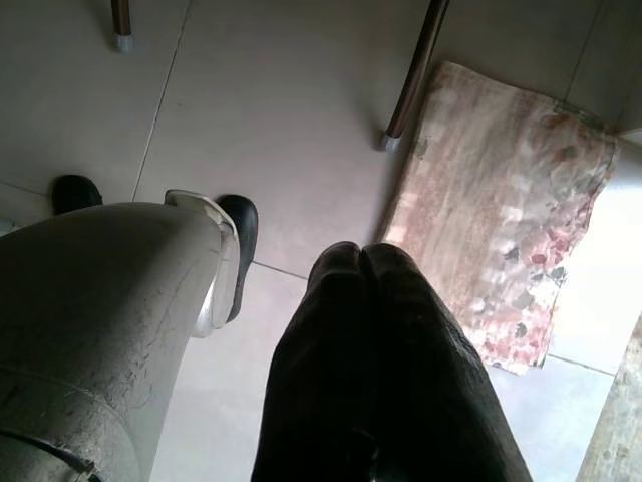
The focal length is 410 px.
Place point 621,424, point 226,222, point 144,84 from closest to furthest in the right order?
point 226,222
point 144,84
point 621,424

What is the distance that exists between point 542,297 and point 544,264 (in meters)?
0.056

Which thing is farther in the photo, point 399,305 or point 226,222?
point 226,222

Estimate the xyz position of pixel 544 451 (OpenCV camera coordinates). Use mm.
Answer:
(379, 371, 695)

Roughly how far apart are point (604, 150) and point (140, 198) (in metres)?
0.723

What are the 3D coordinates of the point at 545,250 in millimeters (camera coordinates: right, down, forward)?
(360, 25, 656)

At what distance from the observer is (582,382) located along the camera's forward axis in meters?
0.688

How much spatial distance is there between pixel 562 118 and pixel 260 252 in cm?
51.7

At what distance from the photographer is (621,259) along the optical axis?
26.27 inches

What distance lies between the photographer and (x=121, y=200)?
0.615 metres

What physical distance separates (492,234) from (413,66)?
295 mm

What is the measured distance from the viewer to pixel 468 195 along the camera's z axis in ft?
2.101

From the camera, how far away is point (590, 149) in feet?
2.081

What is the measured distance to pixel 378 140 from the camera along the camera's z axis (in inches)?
24.83

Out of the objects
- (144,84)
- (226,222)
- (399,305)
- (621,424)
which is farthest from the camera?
(621,424)

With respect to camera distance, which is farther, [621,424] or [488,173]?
[621,424]

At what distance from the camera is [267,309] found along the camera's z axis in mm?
646

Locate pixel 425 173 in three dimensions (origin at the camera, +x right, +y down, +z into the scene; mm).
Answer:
(158, -96, 625)

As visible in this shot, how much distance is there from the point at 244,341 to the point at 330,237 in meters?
0.217

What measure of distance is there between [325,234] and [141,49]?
0.386 metres

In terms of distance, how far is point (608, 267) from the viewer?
0.669 metres

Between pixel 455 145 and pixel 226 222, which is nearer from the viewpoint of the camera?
pixel 226 222

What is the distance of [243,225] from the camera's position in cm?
60.7
